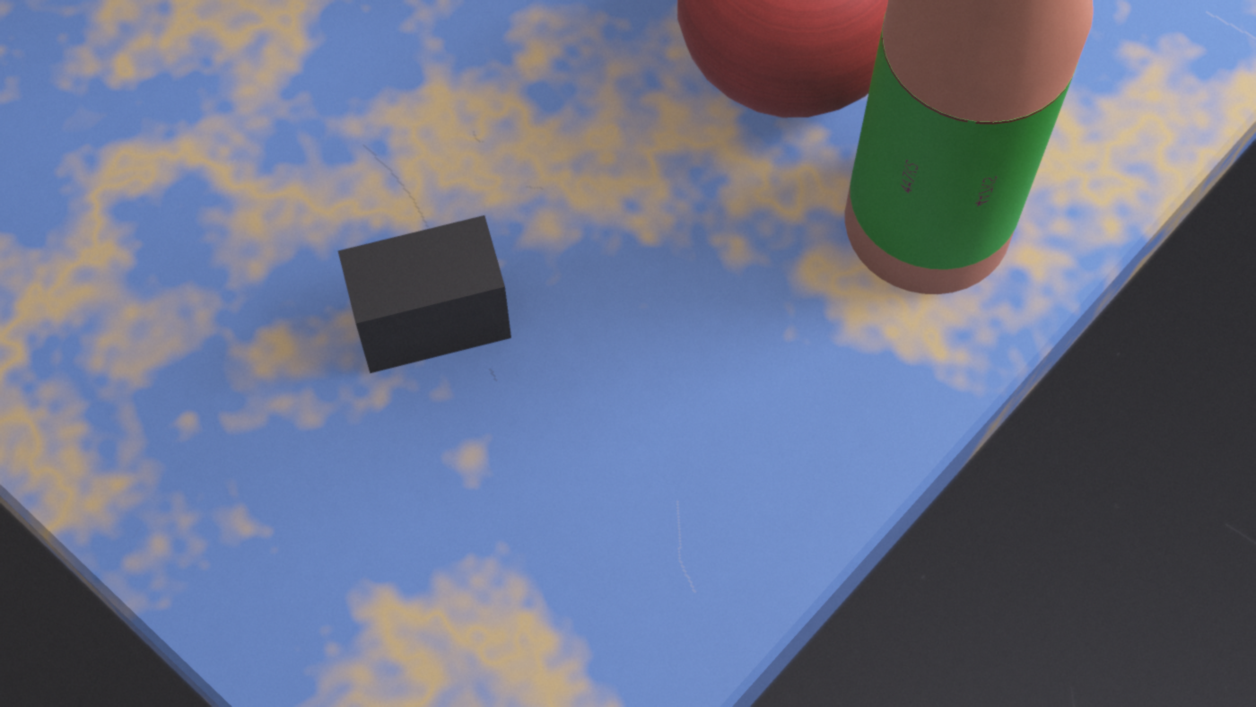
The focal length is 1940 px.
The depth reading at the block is 19.7 in.
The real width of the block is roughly 1.5 in.
